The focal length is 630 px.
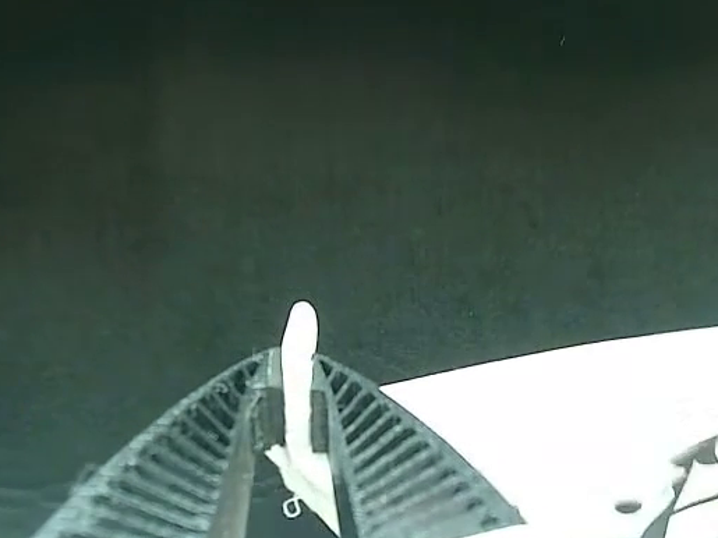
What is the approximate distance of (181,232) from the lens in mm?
271

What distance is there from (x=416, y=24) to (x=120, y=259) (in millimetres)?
165

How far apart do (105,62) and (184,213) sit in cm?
7.9

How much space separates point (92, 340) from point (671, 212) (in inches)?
9.76

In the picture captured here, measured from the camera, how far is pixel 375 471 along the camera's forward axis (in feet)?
0.313

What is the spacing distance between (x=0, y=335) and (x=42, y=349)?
0.019 m

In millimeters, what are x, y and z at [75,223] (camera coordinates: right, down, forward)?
(-122, -20, 273)

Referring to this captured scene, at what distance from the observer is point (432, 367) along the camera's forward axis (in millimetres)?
260

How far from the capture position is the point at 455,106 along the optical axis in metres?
0.278

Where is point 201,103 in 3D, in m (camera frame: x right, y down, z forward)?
(-0.069, -0.073, 0.280)

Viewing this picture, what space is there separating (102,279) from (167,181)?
50 millimetres

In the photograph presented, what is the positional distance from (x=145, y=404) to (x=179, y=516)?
187 millimetres

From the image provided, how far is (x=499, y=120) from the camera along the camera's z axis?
0.277 metres

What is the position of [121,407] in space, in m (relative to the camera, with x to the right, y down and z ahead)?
(-0.098, 0.057, 0.260)

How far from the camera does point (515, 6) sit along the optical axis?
11.09 inches

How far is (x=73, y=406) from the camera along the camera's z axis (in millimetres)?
261

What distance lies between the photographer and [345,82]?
28.0cm

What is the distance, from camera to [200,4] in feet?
0.933
